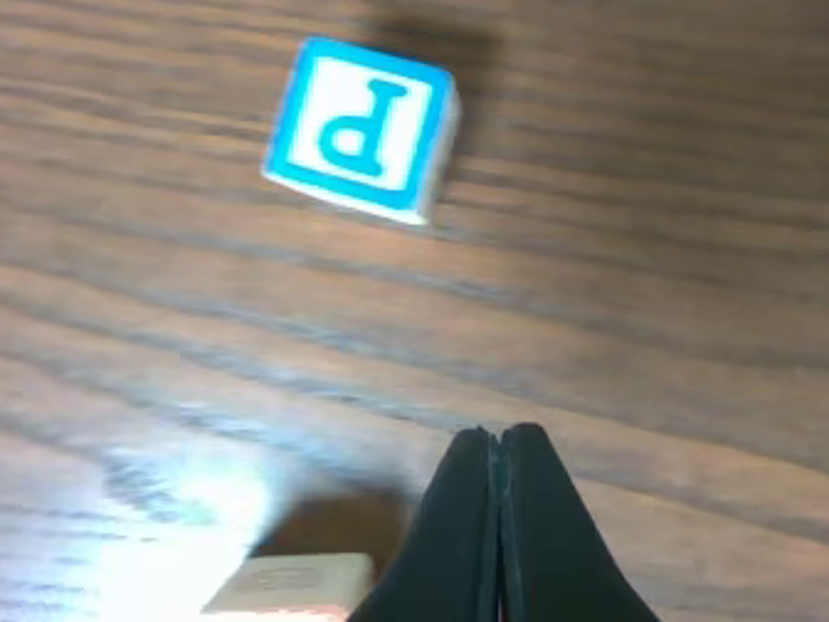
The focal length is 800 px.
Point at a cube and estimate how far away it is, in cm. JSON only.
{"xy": [366, 122], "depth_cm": 15.6}
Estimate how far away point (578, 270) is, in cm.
18.3
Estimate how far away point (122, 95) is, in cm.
18.9
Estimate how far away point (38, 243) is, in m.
0.19
